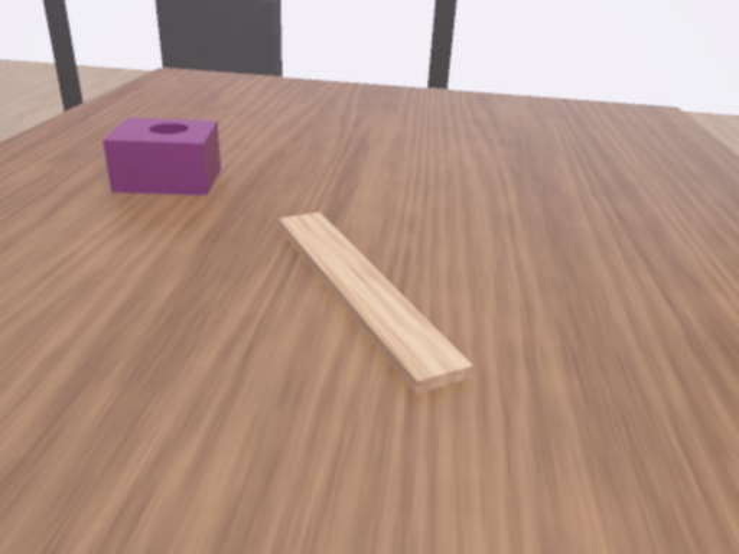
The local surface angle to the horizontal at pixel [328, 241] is 0°.
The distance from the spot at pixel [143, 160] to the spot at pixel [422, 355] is 25.8cm.
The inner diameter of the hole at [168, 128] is 2.7cm.
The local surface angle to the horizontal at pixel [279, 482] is 0°.
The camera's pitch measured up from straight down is 61°.
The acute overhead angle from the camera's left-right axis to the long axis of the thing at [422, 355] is 64°.
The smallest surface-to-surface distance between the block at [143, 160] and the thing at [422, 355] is 7.4cm.
